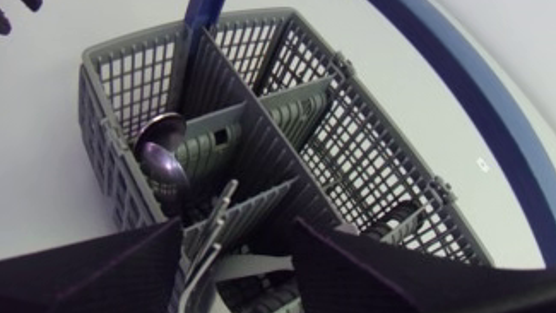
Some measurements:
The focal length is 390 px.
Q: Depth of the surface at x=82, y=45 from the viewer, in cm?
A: The surface at x=82, y=45 sits 32.9 cm from the camera.
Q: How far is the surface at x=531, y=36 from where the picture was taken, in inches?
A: Measured from the camera, the surface at x=531, y=36 is 21.5 in away.
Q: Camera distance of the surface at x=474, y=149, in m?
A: The surface at x=474, y=149 sits 0.440 m from the camera.
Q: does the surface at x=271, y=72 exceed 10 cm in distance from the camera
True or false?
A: True.
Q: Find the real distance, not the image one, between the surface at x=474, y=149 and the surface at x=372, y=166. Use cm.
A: The straight-line distance between the surface at x=474, y=149 and the surface at x=372, y=166 is 26.2 cm.
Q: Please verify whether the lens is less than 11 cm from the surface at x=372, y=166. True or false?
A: False.
